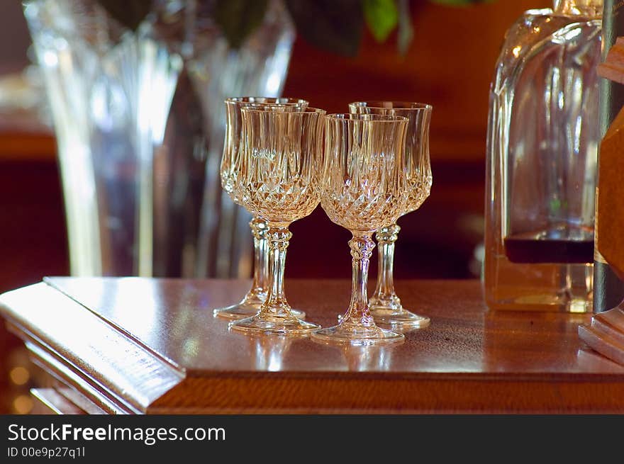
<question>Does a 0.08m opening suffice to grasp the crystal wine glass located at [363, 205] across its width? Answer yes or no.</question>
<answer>yes</answer>
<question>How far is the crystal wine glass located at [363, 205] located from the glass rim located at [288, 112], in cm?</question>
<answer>6.4cm</answer>
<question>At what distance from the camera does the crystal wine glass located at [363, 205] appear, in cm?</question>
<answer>88.3cm</answer>
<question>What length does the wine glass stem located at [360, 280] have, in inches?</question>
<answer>1.9in</answer>
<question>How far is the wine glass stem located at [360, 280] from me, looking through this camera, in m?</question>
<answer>0.903m</answer>
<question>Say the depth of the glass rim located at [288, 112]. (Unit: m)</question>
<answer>0.888m</answer>
